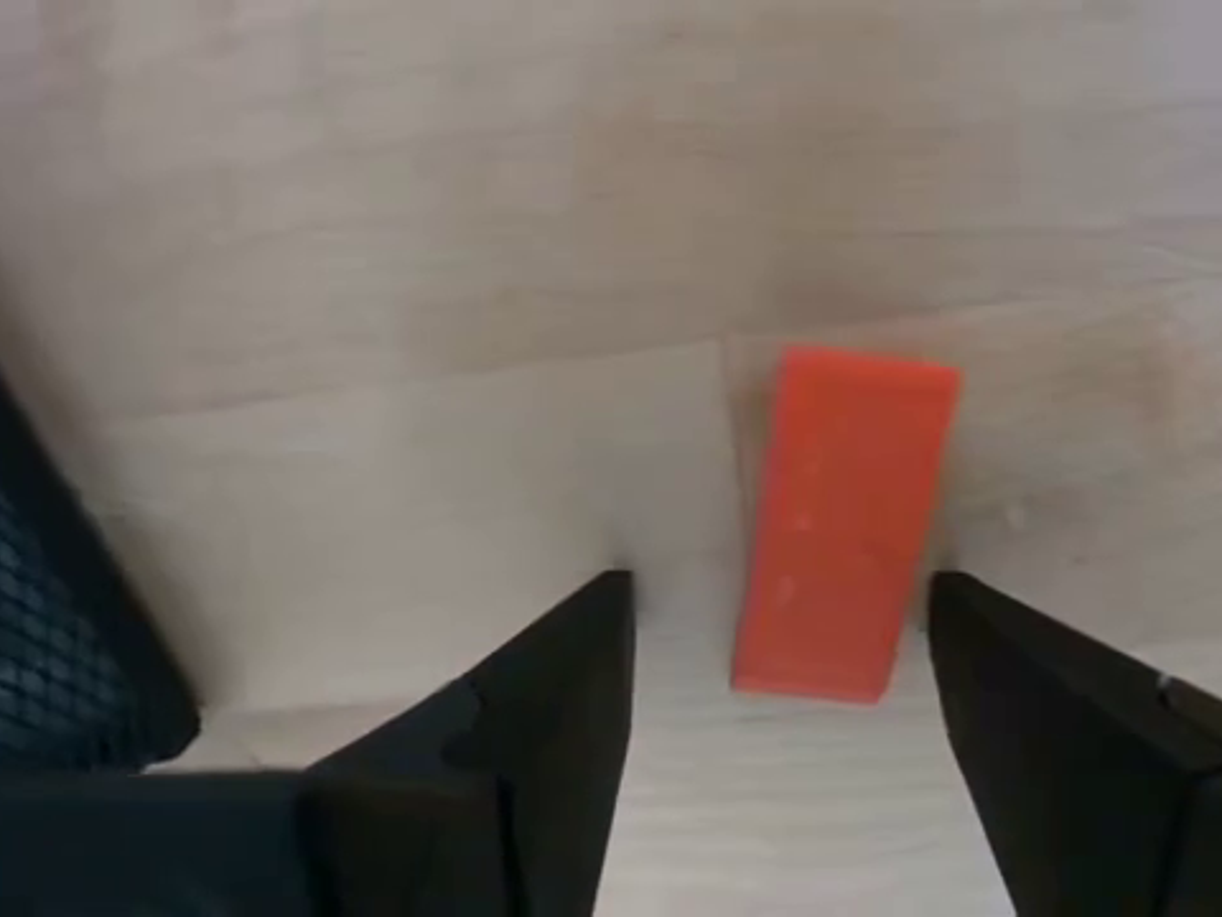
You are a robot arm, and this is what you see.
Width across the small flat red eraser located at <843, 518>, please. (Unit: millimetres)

18 mm.

